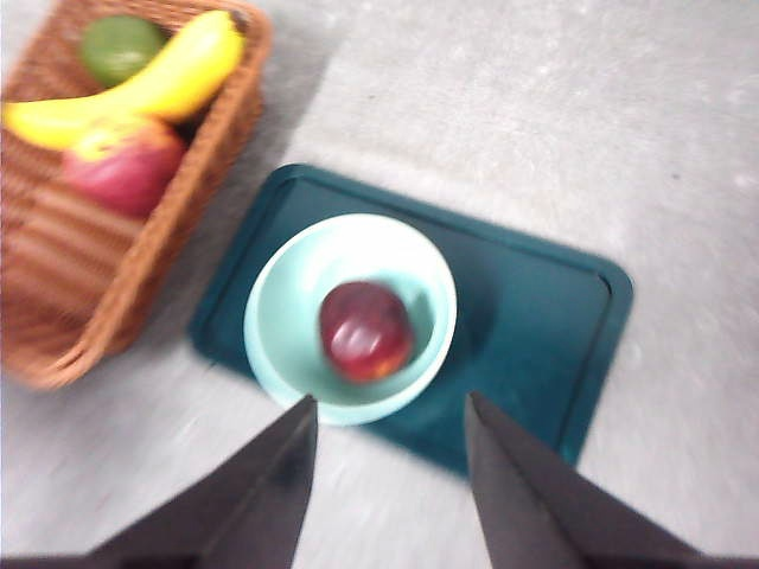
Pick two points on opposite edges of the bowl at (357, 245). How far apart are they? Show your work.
Actual size ≈ 12.2 cm
Edges: (257, 278), (445, 356)
Apparent size = √((445 − 257)² + (356 − 278)²) = 204 px
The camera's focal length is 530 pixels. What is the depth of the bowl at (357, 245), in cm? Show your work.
Depth = focal length × actual size / apparent size = 530 × 12.2 / 204 = 31.7 cm
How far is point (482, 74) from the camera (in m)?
0.406
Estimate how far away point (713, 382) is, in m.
0.311
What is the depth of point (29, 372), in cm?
32.2
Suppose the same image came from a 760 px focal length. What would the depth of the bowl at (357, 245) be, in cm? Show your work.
Depth = focal length × actual size / apparent size = 760 × 12.2 / 204 = 45.5 cm
